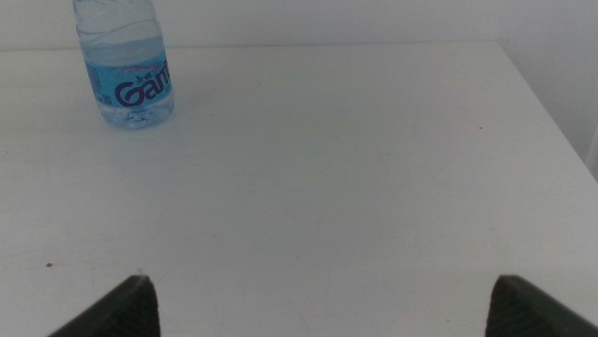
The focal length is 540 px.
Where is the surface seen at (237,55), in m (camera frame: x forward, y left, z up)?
(0.595, 0.068, 0.125)

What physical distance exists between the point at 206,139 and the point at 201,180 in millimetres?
57

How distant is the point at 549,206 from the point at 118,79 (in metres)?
0.34

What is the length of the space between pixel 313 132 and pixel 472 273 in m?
0.19

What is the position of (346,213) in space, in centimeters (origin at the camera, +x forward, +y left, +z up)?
(37.2, -3.2, -3.1)

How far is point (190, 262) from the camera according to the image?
0.33 m

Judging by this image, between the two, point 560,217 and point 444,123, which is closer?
point 560,217

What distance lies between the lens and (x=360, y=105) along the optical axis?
496 millimetres

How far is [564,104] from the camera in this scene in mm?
667

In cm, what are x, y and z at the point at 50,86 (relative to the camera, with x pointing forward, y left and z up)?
(53.1, 24.4, 8.1)

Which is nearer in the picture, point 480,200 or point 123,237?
point 123,237

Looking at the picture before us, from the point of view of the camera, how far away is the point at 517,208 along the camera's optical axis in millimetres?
374

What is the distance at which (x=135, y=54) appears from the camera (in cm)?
44.0

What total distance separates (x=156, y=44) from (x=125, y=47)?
0.03 meters

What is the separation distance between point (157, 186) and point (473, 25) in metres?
0.41

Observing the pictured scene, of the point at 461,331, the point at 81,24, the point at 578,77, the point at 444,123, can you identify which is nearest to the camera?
the point at 461,331

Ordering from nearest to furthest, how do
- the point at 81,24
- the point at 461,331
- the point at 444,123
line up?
the point at 461,331 → the point at 81,24 → the point at 444,123

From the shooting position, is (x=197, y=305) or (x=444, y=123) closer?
(x=197, y=305)

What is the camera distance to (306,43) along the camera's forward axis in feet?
2.05

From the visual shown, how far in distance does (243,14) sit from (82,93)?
0.20 metres

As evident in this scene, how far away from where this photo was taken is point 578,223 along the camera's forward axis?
0.36 meters

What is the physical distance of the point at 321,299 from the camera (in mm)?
309

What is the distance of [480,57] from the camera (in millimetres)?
582
